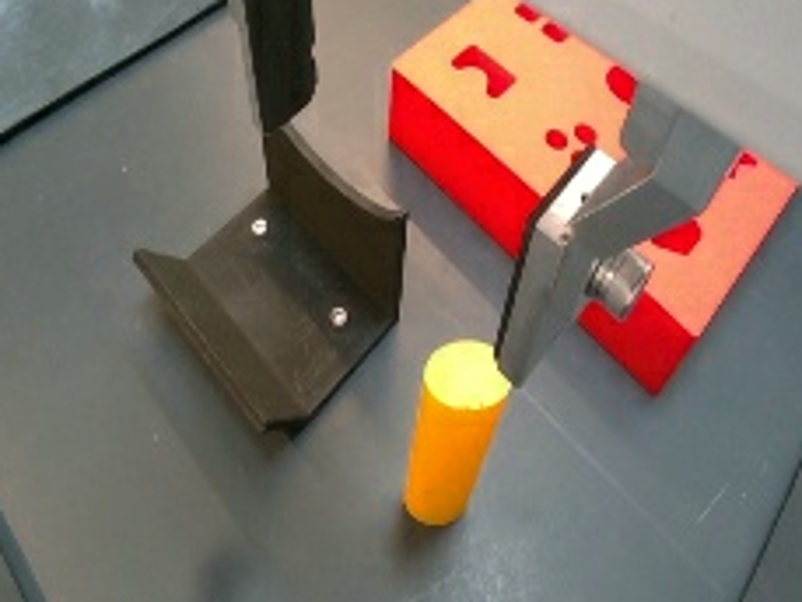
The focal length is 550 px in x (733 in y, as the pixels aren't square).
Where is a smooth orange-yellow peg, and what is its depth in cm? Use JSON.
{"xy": [464, 393], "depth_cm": 20.9}
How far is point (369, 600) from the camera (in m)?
0.272
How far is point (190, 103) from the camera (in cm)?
42.9
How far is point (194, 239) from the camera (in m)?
0.370
